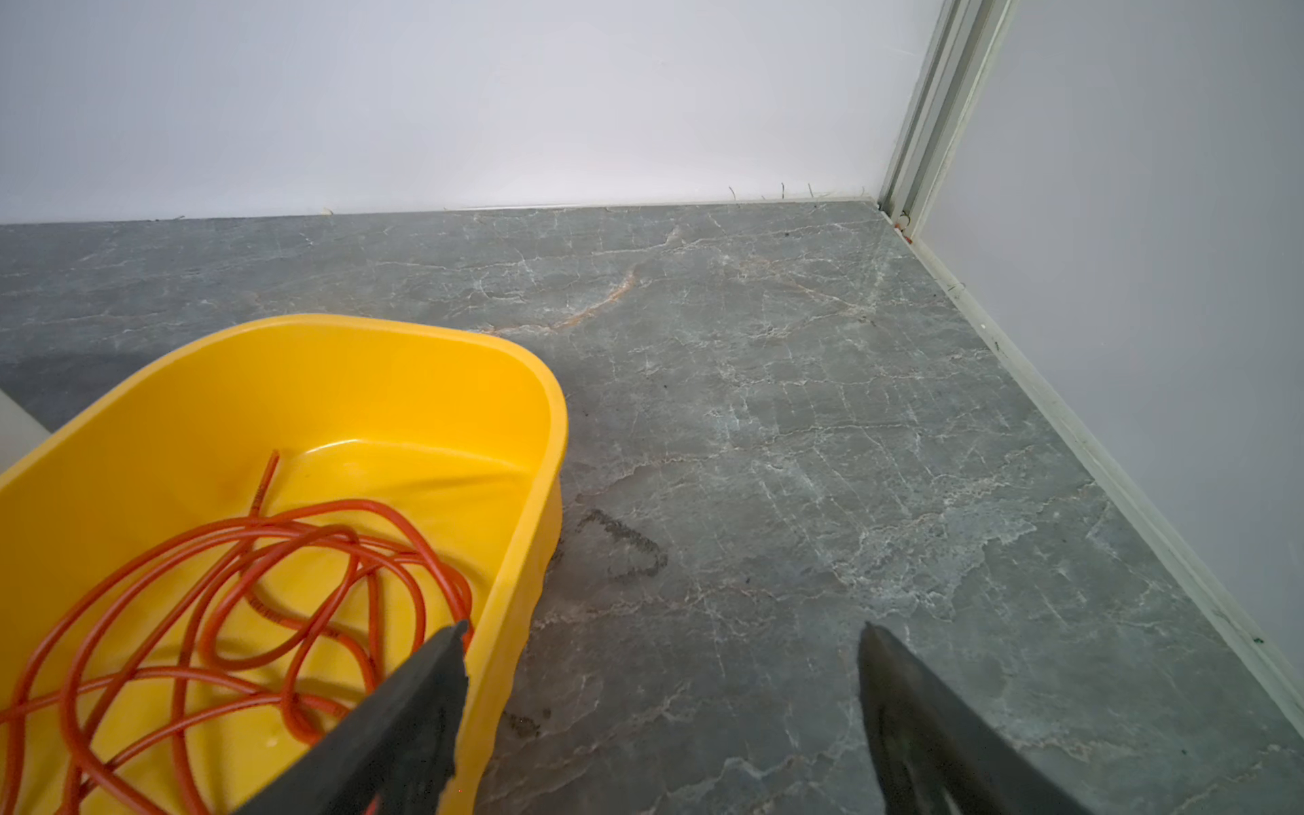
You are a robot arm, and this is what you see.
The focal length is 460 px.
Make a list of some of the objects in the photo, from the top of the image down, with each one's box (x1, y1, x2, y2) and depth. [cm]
- yellow plastic tray: [0, 315, 567, 815], 20.9 cm
- red rubber cord: [0, 452, 472, 815], 15.4 cm

